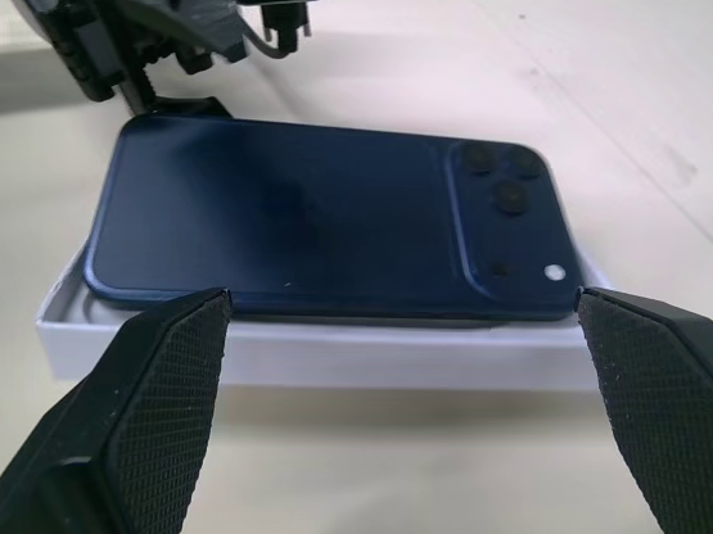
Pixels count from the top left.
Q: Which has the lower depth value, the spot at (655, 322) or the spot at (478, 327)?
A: spot at (655, 322)
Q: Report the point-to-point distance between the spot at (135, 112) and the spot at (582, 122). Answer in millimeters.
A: 265
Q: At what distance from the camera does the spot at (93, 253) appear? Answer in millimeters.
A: 130
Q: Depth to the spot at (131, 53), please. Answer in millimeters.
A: 176
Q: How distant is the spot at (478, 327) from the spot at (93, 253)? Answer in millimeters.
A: 104
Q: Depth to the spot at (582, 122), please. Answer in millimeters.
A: 323
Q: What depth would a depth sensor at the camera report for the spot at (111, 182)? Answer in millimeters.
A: 144
